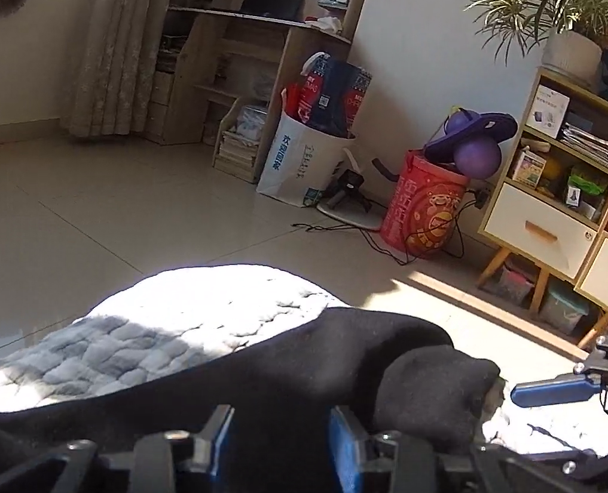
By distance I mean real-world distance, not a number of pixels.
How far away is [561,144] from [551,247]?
339mm

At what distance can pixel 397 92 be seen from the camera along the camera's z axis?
1.697 metres

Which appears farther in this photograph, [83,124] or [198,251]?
[83,124]

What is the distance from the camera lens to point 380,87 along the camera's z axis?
1.732 metres

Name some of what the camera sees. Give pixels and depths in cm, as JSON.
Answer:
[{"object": "cabinet", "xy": [562, 200], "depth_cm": 131.8}]

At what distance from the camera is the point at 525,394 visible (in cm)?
23.8

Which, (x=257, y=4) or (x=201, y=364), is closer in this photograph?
(x=201, y=364)

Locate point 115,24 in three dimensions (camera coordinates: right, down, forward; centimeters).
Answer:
(-79.0, -99.7, 164.8)

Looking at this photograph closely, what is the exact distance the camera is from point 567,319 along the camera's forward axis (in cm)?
136.2

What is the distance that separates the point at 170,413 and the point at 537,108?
1.439 meters

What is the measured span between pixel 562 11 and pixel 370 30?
894 millimetres

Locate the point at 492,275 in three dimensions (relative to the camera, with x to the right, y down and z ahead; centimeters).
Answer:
(67.3, 8.7, 150.0)

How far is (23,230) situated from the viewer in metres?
1.045

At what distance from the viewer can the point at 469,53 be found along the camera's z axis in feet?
4.901

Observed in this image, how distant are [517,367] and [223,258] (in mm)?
866

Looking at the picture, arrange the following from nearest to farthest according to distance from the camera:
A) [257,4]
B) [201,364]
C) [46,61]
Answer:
[201,364], [46,61], [257,4]

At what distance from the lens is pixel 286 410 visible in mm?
197

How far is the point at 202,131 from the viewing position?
2251mm
